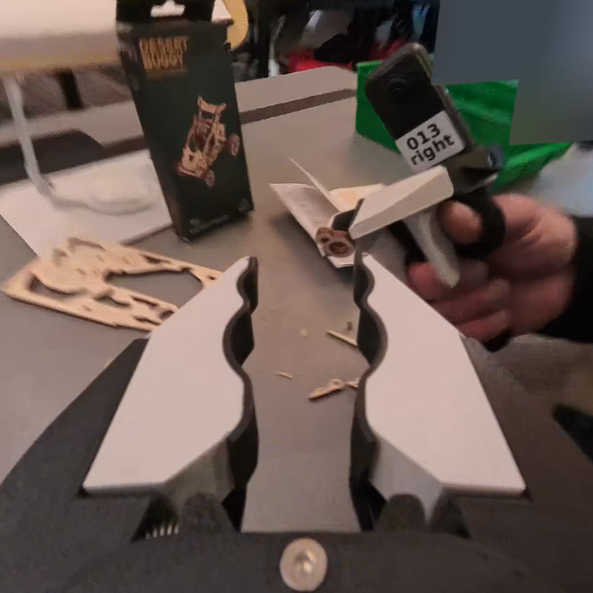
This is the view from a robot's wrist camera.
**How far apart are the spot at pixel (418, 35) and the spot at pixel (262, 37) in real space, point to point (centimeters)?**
241.3 cm

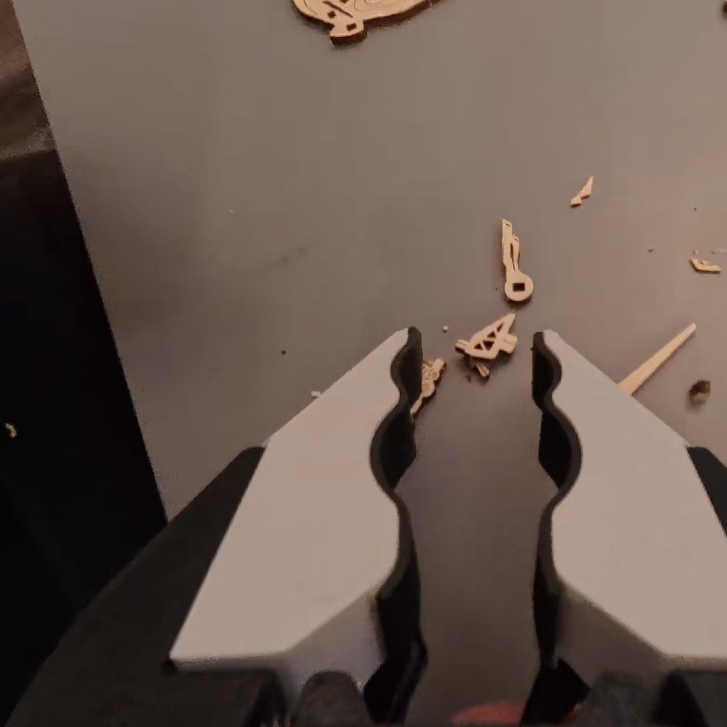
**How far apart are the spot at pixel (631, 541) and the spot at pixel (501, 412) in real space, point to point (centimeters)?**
9.4 cm

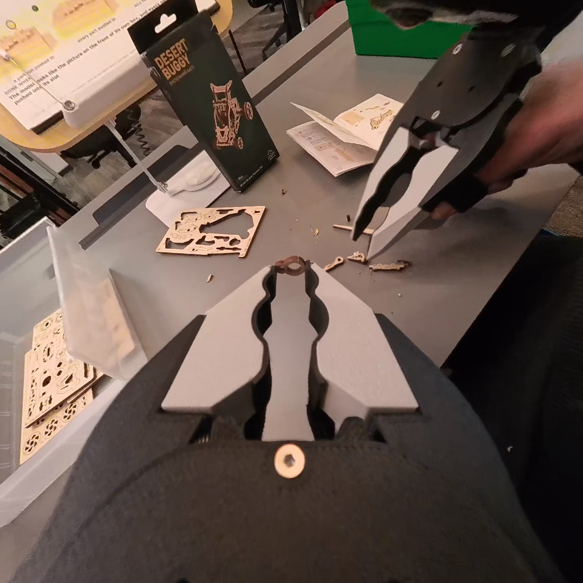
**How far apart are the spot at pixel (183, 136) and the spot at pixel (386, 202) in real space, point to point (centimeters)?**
59.2 cm

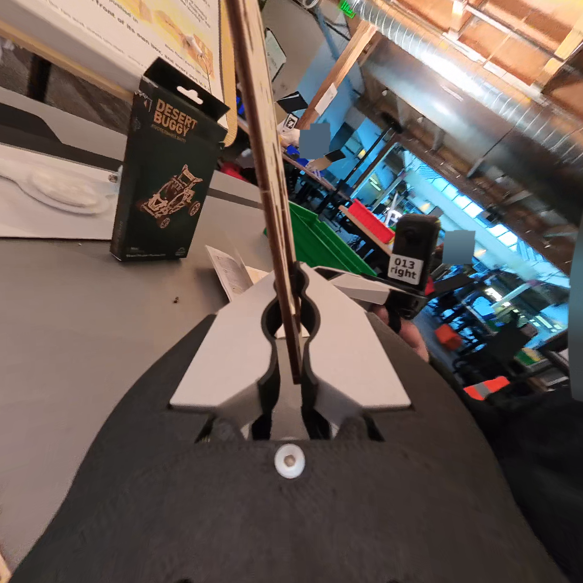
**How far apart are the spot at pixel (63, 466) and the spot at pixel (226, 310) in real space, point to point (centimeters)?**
16.1 cm

